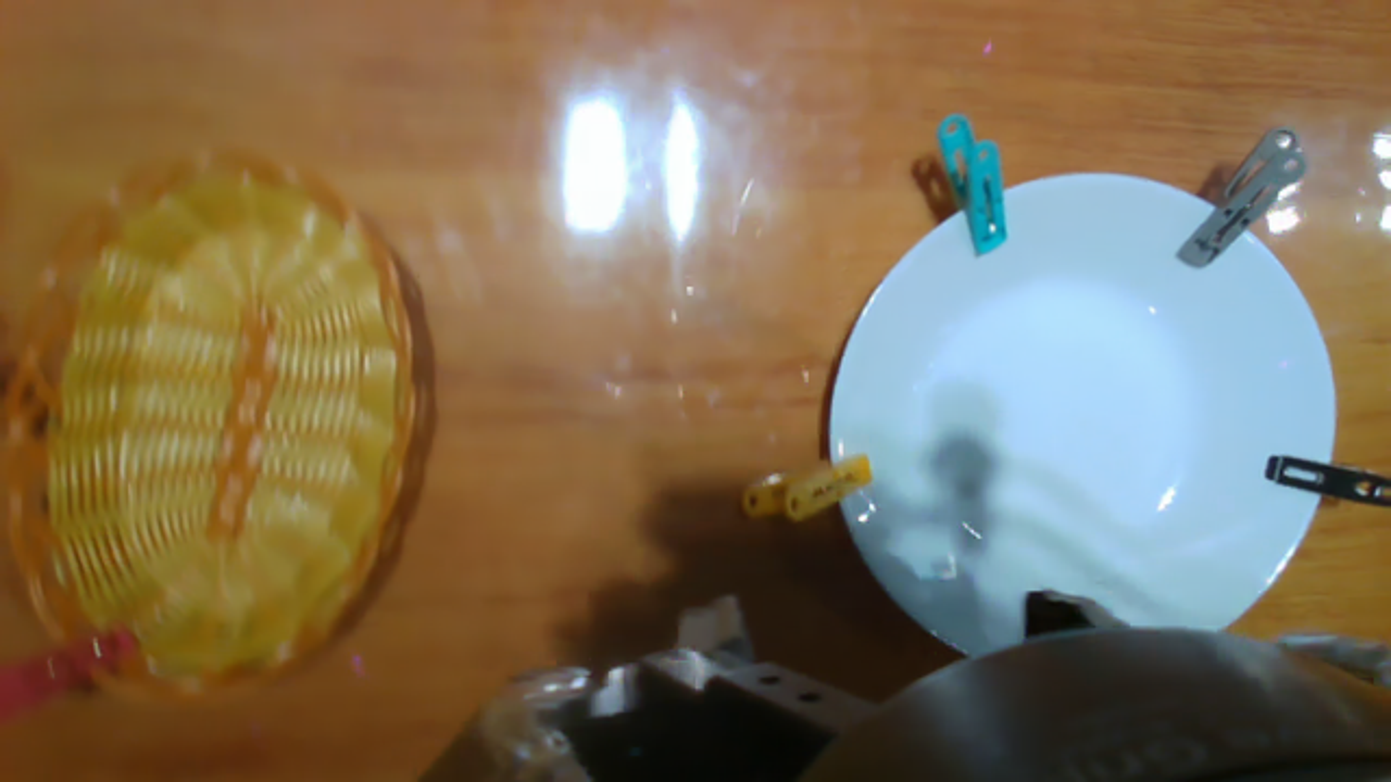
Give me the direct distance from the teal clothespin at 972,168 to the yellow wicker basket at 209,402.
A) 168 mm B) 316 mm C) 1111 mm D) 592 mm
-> B
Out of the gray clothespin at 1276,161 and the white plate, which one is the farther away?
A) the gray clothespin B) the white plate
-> B
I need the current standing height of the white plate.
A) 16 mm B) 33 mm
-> B
